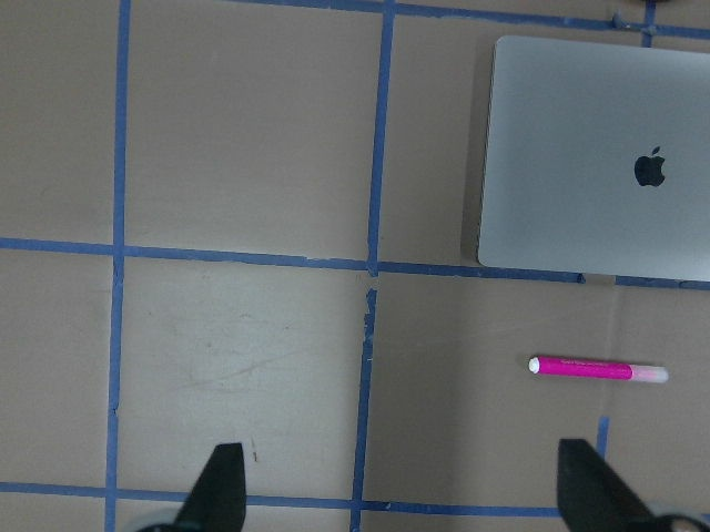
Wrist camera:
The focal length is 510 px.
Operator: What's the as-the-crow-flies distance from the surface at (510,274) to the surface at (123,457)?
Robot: 0.416 meters.
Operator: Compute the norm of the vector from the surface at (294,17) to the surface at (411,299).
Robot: 0.283 meters.
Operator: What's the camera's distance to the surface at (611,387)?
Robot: 0.508 meters.
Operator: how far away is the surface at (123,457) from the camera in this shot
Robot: 0.502 meters.
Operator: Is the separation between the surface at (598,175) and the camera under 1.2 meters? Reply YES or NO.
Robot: YES.
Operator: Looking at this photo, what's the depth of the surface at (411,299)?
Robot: 0.496 meters.
